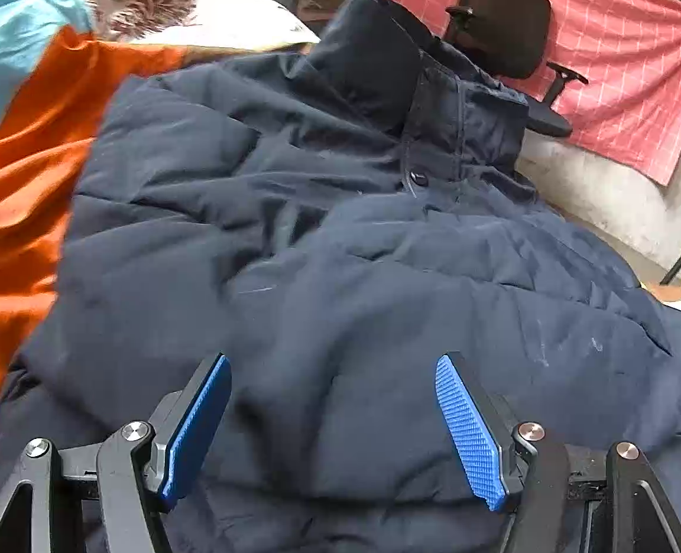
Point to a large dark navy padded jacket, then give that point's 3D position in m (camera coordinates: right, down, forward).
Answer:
(329, 233), at (-0.006, -0.023, 0.188)

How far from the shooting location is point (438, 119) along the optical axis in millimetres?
294

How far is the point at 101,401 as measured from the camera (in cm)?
13.4

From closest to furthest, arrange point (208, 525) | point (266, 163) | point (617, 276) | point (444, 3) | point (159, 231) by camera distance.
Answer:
point (208, 525) → point (159, 231) → point (266, 163) → point (617, 276) → point (444, 3)

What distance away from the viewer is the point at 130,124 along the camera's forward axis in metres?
0.185

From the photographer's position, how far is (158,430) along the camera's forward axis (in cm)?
7.1

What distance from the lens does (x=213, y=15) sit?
1.409 feet

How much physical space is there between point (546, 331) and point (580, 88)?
1.802m

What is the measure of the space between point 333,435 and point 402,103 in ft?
0.846

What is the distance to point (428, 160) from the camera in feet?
0.964

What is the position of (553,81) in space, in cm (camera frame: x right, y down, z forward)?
(89.7, -80.0, 116.0)

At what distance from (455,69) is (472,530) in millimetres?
378

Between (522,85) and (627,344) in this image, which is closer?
(627,344)

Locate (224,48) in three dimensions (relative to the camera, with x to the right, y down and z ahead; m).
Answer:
(-0.110, -0.217, 0.283)

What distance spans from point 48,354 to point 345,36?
28.9 cm

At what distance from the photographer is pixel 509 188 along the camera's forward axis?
0.329 metres

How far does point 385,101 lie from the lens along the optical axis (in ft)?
0.896

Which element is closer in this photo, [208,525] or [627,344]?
[208,525]
